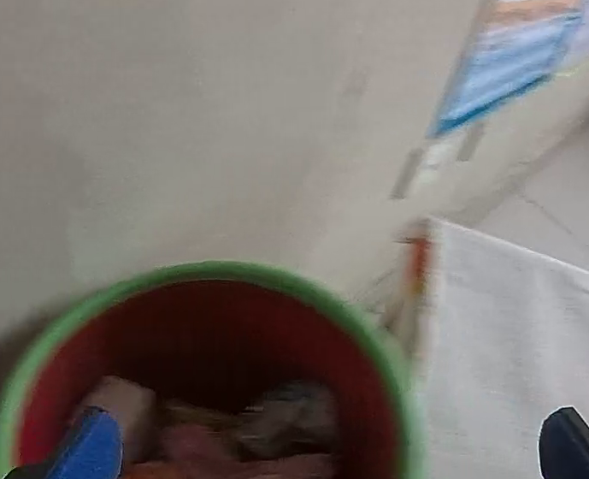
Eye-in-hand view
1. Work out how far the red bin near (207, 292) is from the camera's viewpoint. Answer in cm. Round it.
Around 35 cm.
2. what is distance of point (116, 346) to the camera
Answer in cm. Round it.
Its depth is about 35 cm.
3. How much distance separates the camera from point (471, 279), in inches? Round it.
Close to 16 in.
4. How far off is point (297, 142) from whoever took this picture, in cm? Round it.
About 42 cm.
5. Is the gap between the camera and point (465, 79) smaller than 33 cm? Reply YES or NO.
NO
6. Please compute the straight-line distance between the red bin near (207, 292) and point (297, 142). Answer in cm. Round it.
I'd say 15 cm.
